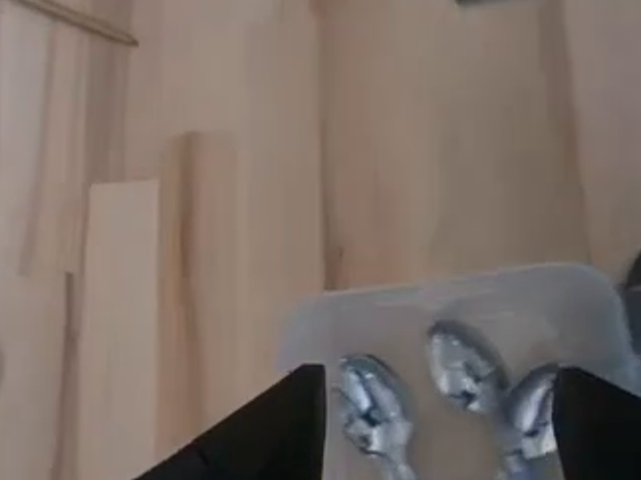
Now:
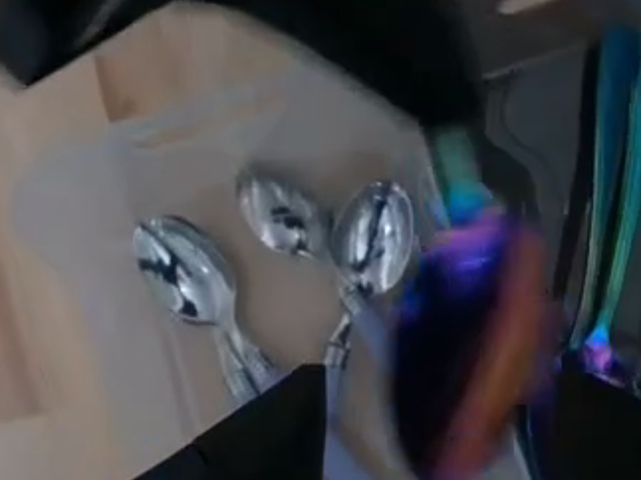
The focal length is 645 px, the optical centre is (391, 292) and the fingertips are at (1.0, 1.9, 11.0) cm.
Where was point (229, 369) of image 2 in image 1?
out of view
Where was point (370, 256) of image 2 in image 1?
[537, 424]
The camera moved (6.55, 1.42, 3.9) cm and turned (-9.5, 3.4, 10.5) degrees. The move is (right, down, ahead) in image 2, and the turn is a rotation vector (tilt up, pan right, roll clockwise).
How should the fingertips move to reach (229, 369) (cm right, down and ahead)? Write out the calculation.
Same point in image 1: out of view, so can't triangulate
Estimated depth ≈ 28.5 cm
Right of the camera = (x - centre x) × depth / focal length = (229 - 391) × 28.5 / 645 = -7.2 cm
Down from the camera = (y - centre y) × depth / focal length = (369 - 292) × 28.5 / 645 = 3.4 cm
From the fingertips = (right, down, depth) - fingertips = (-7.2, 3.4, 28.5) - (1.0, 1.9, 11.0) = (-8.2, 1.5, 17.5) cm
Between the fingers? no
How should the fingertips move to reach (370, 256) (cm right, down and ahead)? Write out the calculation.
Same point in image 1: (537, 424)
Lens distortion: small
Without the rotation = (537, 424) rotated by (9.5, -3.4, -10.5) degrees = (507, 291)
Parallax in x = 507 - 370 = 137 px
Pixels from centre = 507 - 391 = 116 px
Depth = (focal length × move right - pixels from centre × move ahead) / parallax = (645 × 6.55 - 116 × 3.9) / 137 = (4224.75 - 452.4) / 137 = 3772.35 / 137 = 27.5 cm
Right of the camera = (x - centre x) × depth / focal length = (370 - 391) × 27.5 / 645 = -0.9 cm
Down from the camera = (y - centre y) × depth / focal length = (256 - 292) × 27.5 / 645 = -1.5 cm
From the fingertips = (right, down, depth) - fingertips = (-0.9, -1.5, 27.5) - (1.0, 1.9, 11.0) = (-1.9, -3.4, 16.5) cm
Between the fingers? no
